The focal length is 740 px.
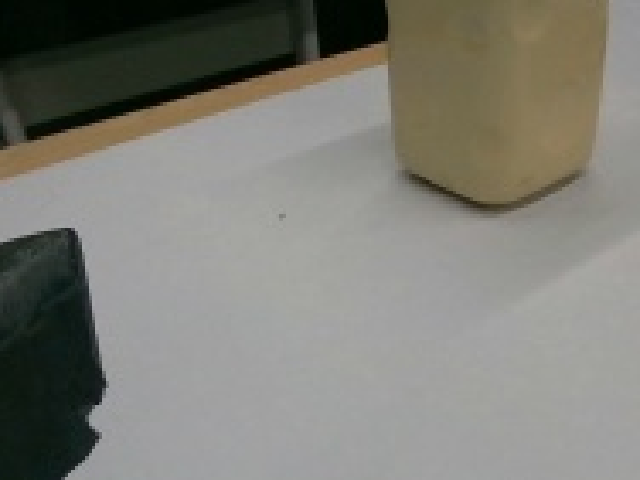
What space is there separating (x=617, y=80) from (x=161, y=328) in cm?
35.0

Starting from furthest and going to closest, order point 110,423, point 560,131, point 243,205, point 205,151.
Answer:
point 205,151
point 243,205
point 560,131
point 110,423

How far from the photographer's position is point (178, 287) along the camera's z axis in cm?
31.7

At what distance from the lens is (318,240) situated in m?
0.339

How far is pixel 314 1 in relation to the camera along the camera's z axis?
1955 mm

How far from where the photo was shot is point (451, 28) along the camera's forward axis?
31.0 cm

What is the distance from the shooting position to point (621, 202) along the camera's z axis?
13.45 inches

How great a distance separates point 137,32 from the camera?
1762 millimetres

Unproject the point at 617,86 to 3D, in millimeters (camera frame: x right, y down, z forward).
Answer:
(196, -101, 472)

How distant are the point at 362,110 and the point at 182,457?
0.966ft

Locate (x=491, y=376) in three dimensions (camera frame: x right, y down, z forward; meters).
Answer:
(0.059, 0.047, 0.247)

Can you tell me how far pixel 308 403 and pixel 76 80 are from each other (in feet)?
5.271

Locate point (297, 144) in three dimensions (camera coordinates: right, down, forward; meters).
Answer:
(-0.011, -0.055, 0.438)

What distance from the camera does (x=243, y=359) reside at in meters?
0.271

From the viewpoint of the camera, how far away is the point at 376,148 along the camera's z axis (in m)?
0.424

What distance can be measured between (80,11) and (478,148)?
1.704m

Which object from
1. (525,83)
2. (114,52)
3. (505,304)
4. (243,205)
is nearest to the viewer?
(505,304)

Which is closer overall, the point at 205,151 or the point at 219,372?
the point at 219,372

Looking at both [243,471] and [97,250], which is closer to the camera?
[243,471]

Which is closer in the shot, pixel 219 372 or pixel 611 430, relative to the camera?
pixel 611 430

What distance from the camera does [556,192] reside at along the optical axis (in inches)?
14.03

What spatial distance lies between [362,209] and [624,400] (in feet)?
0.546

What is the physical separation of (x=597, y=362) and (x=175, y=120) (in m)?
0.358
